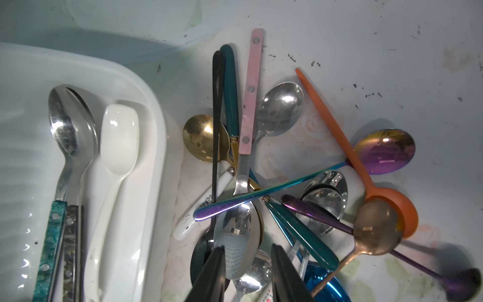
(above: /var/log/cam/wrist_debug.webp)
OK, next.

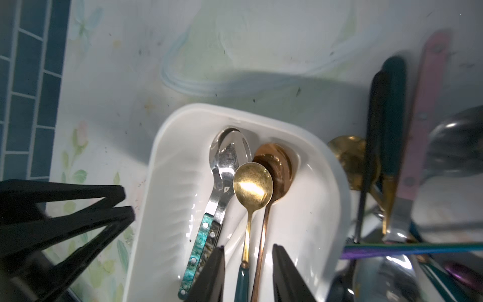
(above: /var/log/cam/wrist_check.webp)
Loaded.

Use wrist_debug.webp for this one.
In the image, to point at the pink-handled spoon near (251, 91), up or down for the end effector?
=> Up
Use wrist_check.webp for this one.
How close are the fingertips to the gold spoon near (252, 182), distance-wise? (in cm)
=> Approx. 6.0 cm
